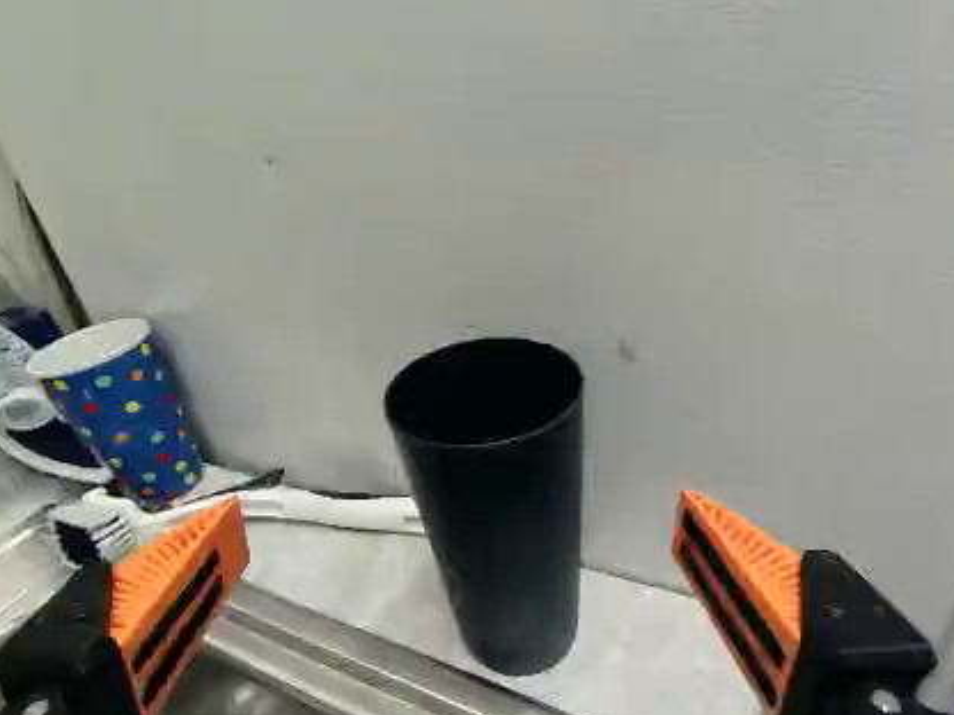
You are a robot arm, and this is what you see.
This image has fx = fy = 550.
### Which direction, right or left in the image, do you nudge the black cup to move it nearer the blue patterned mug?
Left.

### If the image's left-right axis were kept as is, which side of the blue patterned mug would the black cup be on: left or right?
Right.

